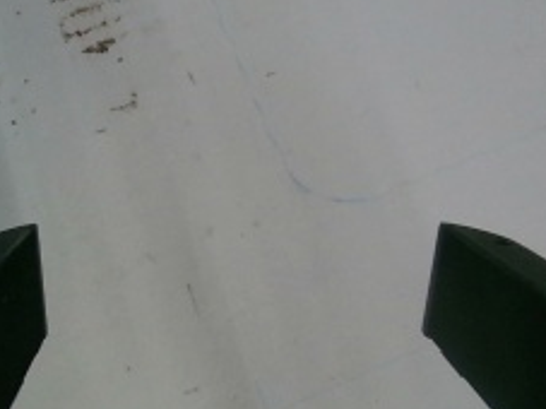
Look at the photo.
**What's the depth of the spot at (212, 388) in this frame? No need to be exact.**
It's roughly 9 inches from the lens.

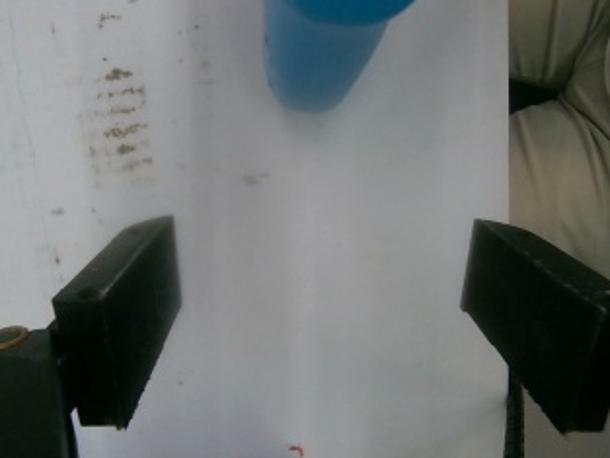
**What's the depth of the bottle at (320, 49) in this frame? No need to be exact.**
It's roughly 5 inches from the lens.

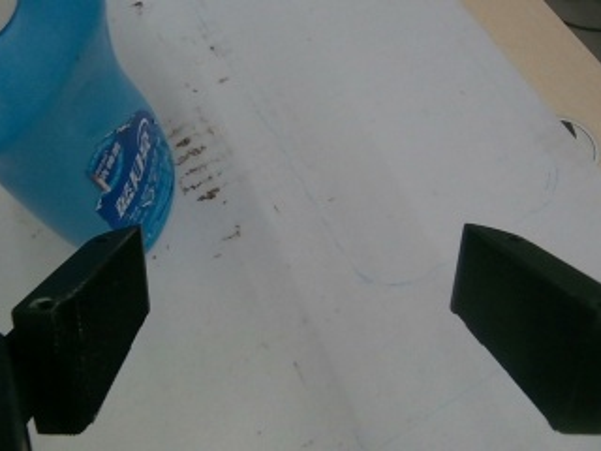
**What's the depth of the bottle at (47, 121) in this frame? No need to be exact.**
It's roughly 5 inches from the lens.

